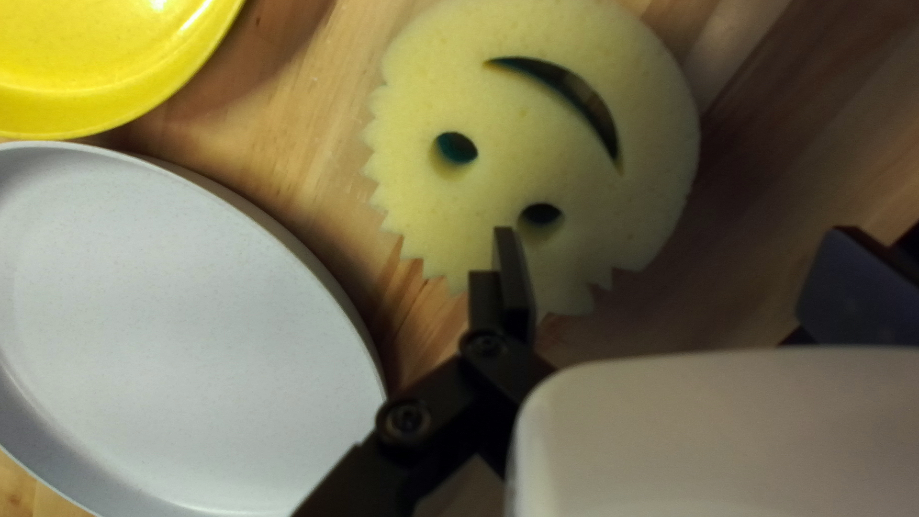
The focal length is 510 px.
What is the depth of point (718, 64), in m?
0.16
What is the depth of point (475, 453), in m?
0.10
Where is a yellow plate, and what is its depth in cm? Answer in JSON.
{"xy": [100, 56], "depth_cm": 19.4}
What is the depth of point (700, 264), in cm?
19.6
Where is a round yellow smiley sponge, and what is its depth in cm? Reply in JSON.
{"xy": [493, 158], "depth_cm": 15.0}
